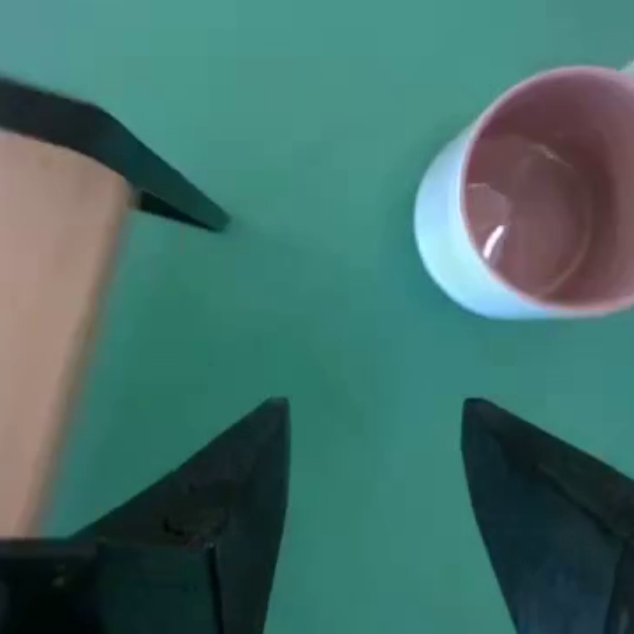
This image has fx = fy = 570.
(1) By how much, and which way, is the pink-lined mug @ (560, 201) off to the side of the gripper?
Solution: right: 4.4 inches
(2) How far in the gripper's pointing direction does the pink-lined mug @ (560, 201) lie beyond the fingertips?
Solution: approx. 7.9 inches
(3) To aim the TCP right at the pink-lined mug @ (560, 201), is that up or down in the image?
Solution: up
